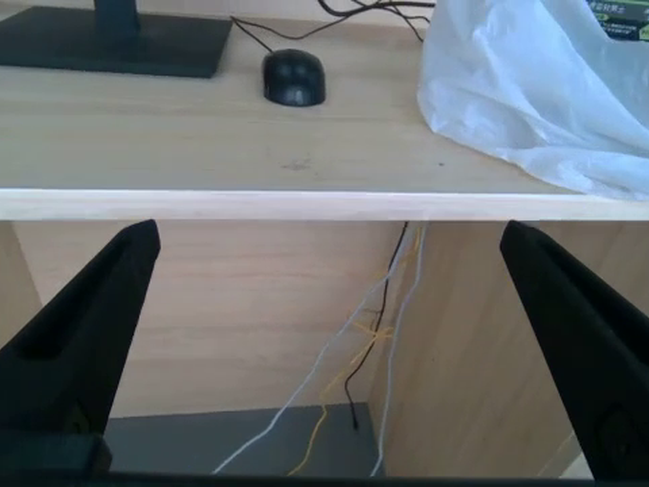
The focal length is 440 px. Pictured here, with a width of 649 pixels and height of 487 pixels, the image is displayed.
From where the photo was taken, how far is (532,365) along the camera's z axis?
1.824ft

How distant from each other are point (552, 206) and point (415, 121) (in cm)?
12.0

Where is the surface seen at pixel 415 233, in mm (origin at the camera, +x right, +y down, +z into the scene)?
(167, -18, 827)

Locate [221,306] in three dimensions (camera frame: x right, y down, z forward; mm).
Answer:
(-211, 128, 872)

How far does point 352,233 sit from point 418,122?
48.9 centimetres

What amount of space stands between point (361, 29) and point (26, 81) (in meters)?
0.410

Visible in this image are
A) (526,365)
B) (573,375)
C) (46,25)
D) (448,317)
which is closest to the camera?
(573,375)

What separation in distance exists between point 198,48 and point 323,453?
3.061 feet

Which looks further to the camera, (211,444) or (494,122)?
(211,444)

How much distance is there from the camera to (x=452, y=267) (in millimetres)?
720

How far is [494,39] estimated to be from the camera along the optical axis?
0.906ft

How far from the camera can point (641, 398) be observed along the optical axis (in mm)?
78

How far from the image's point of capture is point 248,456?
1003mm

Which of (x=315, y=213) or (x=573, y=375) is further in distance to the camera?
(x=315, y=213)

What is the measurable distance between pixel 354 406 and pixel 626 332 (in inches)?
43.19

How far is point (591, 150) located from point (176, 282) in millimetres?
721

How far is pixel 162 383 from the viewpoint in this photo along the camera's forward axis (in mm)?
987

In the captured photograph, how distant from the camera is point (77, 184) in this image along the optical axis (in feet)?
0.723

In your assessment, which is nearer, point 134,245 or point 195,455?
point 134,245

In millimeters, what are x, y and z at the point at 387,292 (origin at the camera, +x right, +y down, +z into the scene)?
(126, 102, 908)

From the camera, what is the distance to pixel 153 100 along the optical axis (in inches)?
12.84

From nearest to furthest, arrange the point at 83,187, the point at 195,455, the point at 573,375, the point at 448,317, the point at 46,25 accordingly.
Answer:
the point at 573,375
the point at 83,187
the point at 46,25
the point at 448,317
the point at 195,455

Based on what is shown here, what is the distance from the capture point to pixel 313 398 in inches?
42.85
